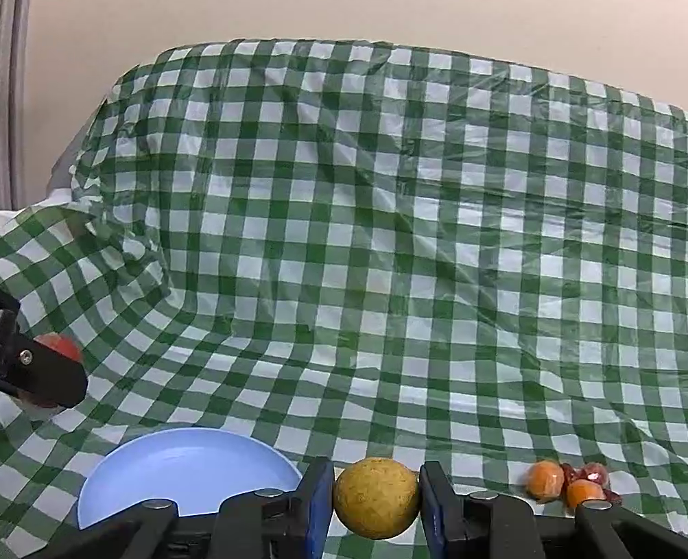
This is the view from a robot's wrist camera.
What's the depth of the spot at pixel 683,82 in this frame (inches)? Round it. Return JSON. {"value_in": 29}
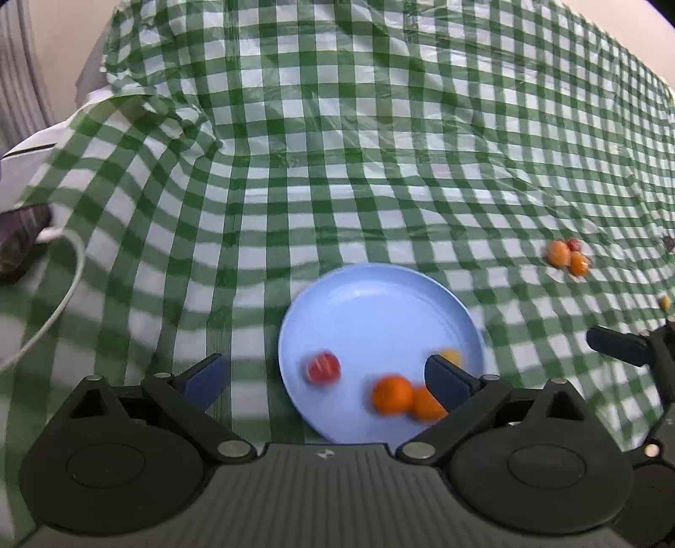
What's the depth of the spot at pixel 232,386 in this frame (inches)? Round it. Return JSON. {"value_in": 10}
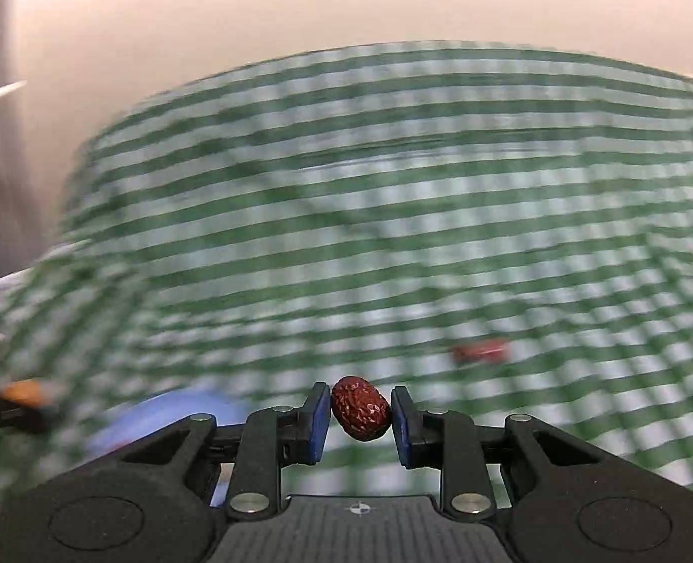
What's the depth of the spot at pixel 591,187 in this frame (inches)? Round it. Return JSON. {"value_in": 23}
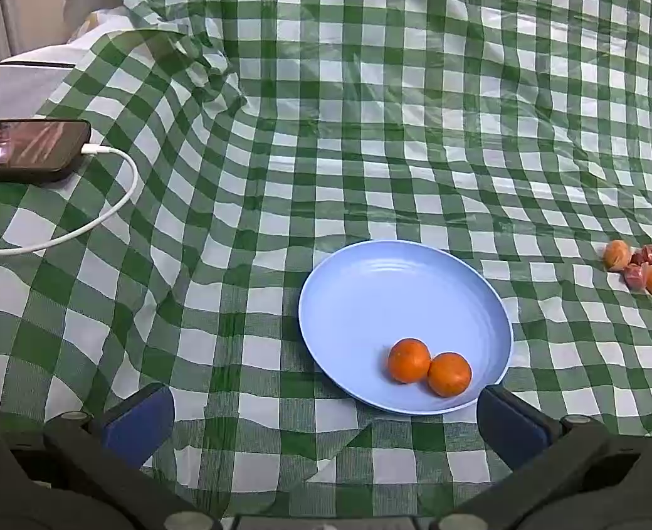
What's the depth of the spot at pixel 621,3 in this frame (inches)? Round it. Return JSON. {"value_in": 23}
